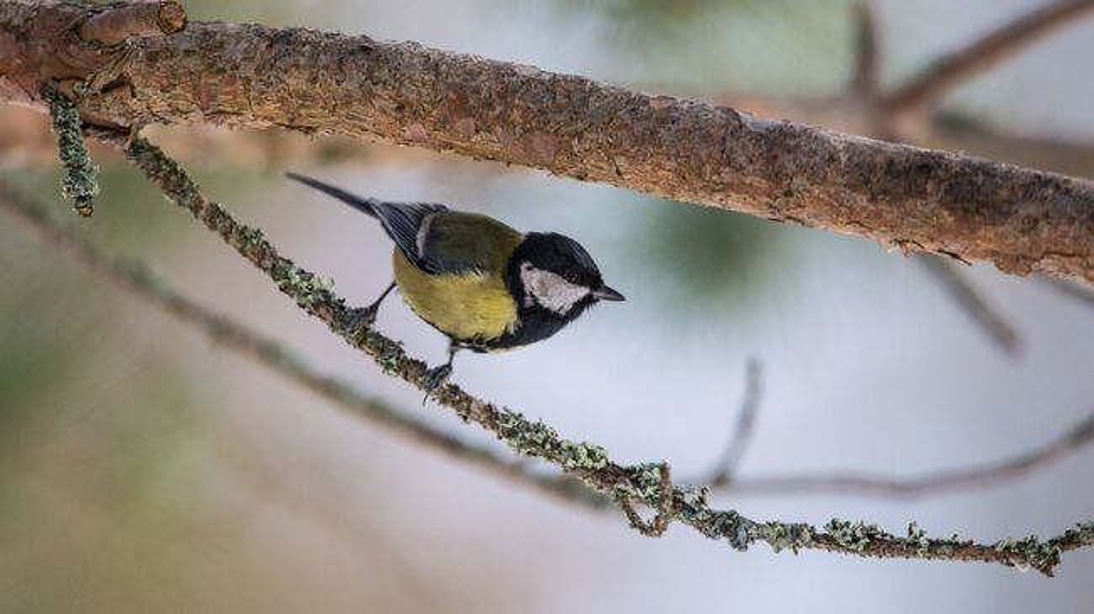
> I need the actual distance from the spot at pixel (731, 291) to the great tit bird located at (478, 275), not the on-screen one.
204mm
> Can you tell how far the great tit bird is from the camera?
683mm
> Could you estimate how far the spot at pixel (707, 116) is from the camera?
501mm
